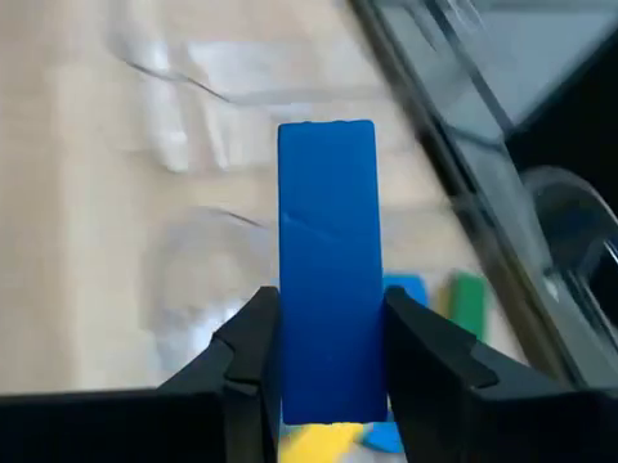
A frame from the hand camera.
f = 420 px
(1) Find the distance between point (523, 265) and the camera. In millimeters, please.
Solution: 336 millimeters
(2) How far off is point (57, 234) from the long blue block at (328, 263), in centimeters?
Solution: 24.4 centimeters
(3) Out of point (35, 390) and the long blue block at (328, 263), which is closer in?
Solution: the long blue block at (328, 263)
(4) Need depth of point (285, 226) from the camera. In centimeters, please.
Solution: 10.2 centimeters
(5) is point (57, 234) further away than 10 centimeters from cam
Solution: yes
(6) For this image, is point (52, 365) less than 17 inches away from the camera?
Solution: yes
